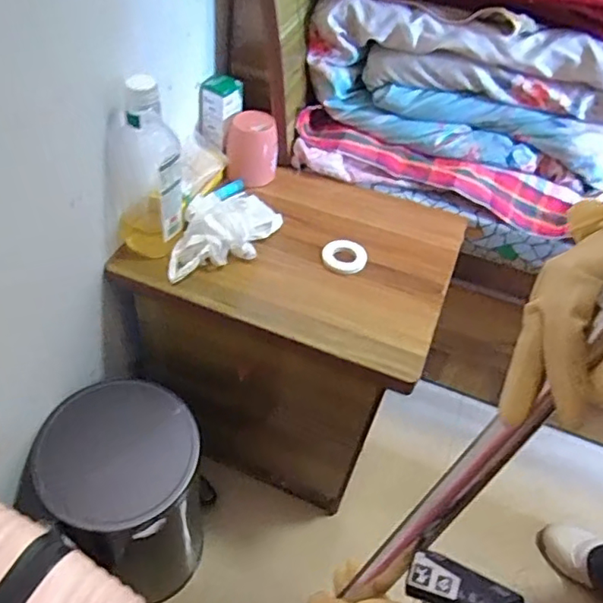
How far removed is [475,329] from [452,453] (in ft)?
0.820

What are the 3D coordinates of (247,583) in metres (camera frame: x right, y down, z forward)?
(-0.100, 0.503, 1.009)

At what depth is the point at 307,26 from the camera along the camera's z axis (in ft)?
3.004

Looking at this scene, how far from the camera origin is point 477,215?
0.934 m

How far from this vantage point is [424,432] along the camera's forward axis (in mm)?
1201

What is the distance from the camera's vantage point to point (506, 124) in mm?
935

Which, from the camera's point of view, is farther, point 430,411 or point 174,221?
point 430,411

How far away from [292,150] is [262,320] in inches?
13.75

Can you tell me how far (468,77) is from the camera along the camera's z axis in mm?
902

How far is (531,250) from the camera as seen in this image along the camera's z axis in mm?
934

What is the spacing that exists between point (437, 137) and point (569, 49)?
0.683 feet

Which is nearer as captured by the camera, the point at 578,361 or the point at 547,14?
the point at 578,361

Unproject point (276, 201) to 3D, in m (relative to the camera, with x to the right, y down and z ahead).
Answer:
(-0.042, -0.158, 0.907)

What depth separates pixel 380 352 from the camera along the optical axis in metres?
0.727

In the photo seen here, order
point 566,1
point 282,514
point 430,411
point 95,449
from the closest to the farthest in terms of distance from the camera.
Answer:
point 95,449 < point 566,1 < point 282,514 < point 430,411

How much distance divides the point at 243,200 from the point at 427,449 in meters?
0.640

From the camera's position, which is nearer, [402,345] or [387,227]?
[402,345]

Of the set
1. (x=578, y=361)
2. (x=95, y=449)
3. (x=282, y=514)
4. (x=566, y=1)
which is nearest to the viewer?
(x=578, y=361)

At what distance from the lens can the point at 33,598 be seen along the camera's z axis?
1.702 ft

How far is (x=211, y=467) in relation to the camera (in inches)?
41.79

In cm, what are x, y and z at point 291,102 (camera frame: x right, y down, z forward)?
(-2.0, -32.0, 92.7)

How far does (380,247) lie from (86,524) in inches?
21.58

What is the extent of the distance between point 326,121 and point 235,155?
0.203 m
